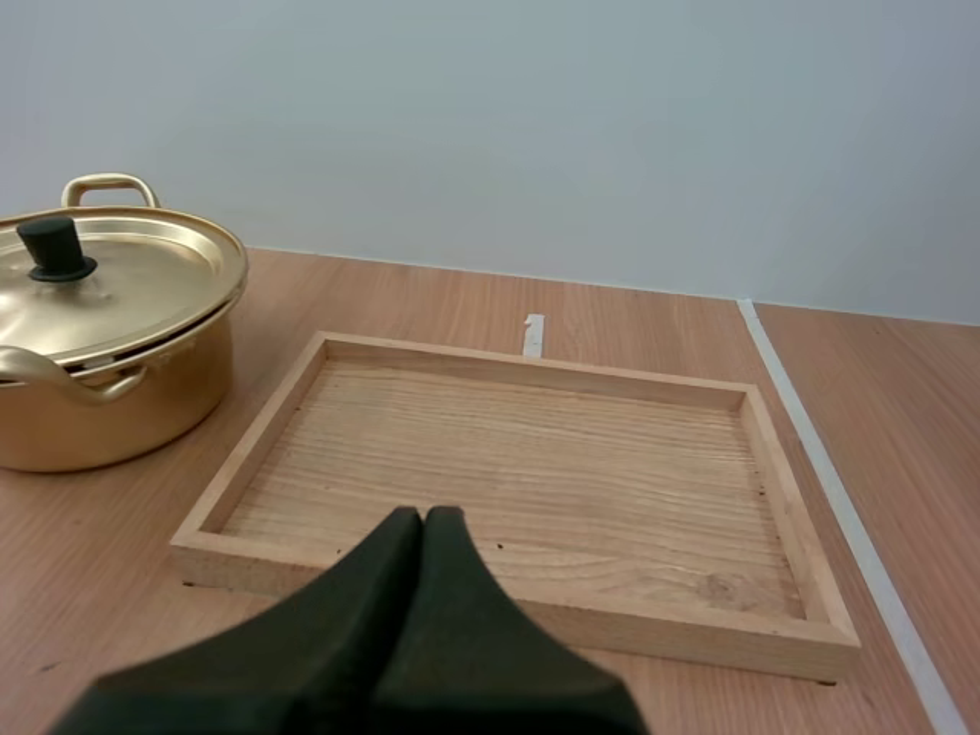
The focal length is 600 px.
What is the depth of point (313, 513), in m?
0.264
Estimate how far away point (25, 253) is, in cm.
31.2
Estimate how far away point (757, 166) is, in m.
0.413
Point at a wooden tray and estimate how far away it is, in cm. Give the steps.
Position in the image: (631, 501)
Endpoints: (232, 454), (816, 537)
Span in pixels = sqrt((816 - 232)^2 + (537 - 454)^2) = 590 px
Actual span ≈ 25.9 cm
Depth = focal length * actual span / span in pixels = 600 * 25.9 / 590 = 26.3 cm
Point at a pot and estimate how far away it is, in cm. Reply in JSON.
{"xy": [120, 294], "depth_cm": 28.0}
